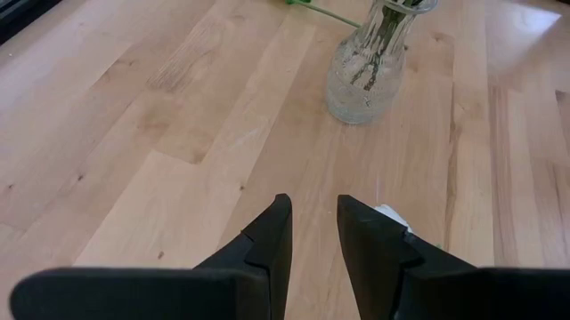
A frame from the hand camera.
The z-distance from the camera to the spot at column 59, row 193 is 24.0 centimeters.
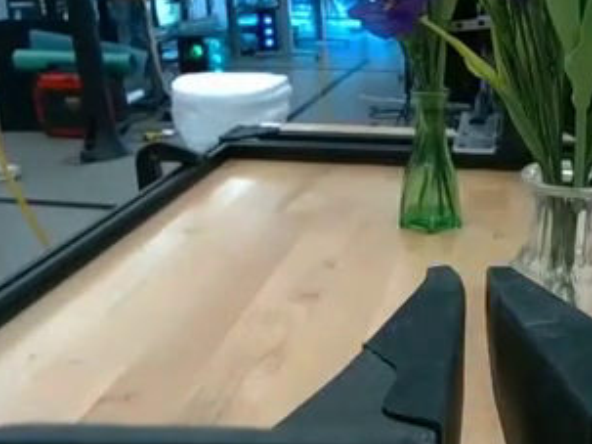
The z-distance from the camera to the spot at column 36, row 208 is 328.7 centimeters.
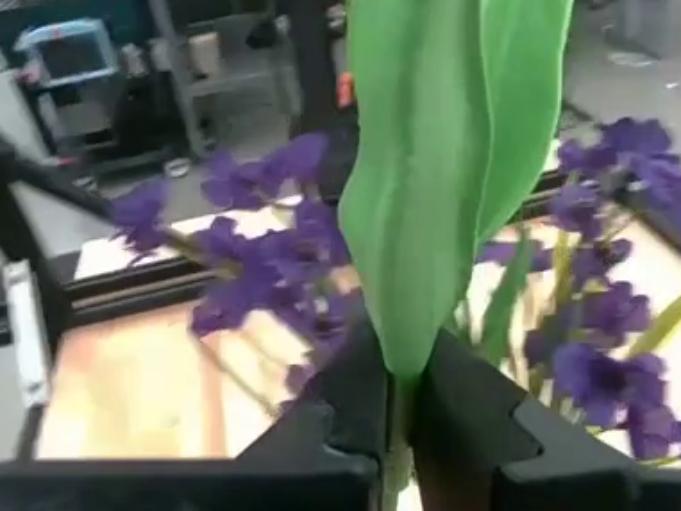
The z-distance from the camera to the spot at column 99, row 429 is 56.4 centimeters.
